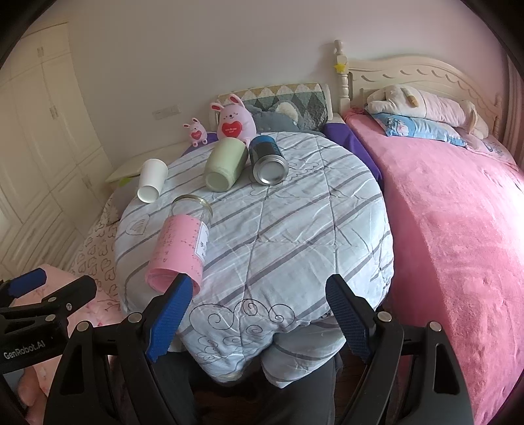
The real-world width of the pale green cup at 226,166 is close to 7 cm.
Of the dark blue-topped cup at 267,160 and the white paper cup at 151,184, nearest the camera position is the dark blue-topped cup.
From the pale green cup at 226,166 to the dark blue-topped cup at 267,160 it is 8 cm.
